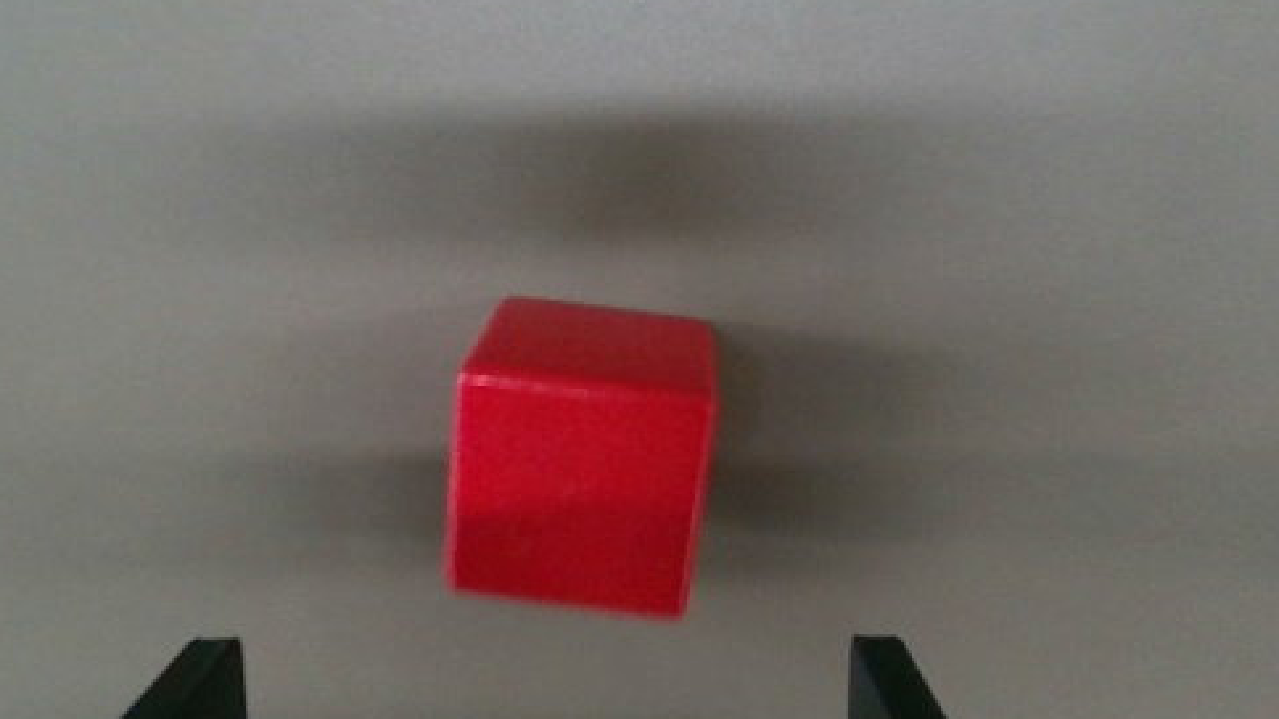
Question: I need the width of the red block at pixel (585, 418).
Answer: 4.8 centimeters

Question: What's the range from the camera to the red block at pixel (585, 418)?
Answer: 19.6 centimeters

